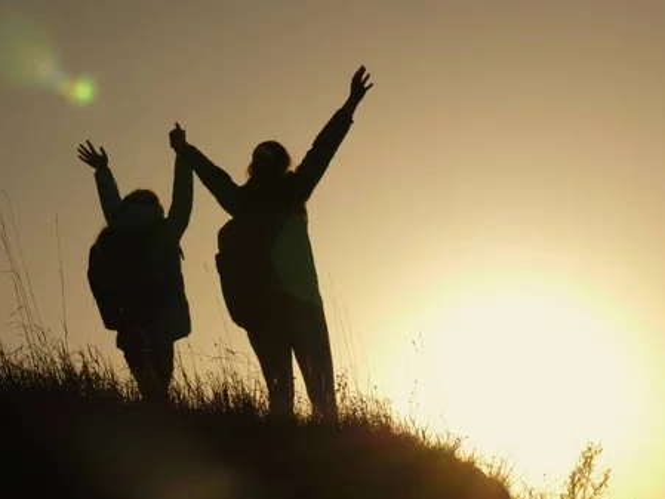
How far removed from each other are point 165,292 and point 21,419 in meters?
2.15

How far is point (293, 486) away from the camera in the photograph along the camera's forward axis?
17.6 feet

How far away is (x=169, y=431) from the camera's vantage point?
569 cm

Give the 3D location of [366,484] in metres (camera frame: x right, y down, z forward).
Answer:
(0.16, 1.13, 5.63)

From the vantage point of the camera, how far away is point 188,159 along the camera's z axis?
7.47 metres

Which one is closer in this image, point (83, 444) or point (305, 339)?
point (83, 444)

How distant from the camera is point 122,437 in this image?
5.53 meters

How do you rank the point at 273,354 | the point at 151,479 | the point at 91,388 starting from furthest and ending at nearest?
the point at 273,354 → the point at 91,388 → the point at 151,479

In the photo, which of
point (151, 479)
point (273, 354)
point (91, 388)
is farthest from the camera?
point (273, 354)

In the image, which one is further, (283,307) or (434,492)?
(283,307)

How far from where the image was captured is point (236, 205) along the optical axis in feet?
24.4

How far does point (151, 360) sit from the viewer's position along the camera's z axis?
24.2ft

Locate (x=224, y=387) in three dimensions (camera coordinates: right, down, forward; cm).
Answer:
(-60, 76, 646)

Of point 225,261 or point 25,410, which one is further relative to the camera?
point 225,261

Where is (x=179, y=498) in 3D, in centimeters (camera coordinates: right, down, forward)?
(-66, 108, 507)

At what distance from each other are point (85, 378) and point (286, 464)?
1387mm

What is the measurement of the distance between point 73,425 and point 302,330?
1.97 meters

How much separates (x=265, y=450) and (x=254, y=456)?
0.37ft

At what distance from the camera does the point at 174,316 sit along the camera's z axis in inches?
294

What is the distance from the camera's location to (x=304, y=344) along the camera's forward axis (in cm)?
715

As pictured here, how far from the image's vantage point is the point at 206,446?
561cm

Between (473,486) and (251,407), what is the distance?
1272 mm

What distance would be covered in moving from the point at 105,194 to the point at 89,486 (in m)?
3.31
